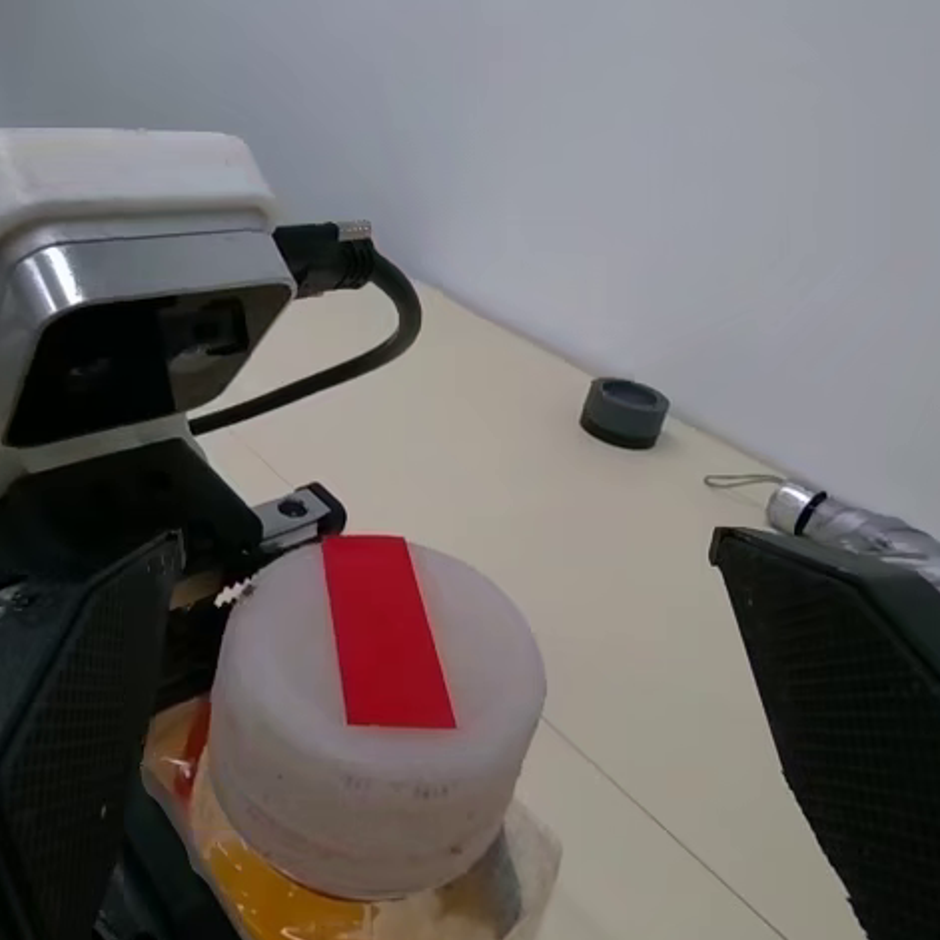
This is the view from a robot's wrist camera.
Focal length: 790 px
Query: How wide is the cap, for grasping purposes?
Result: ~0.037 metres
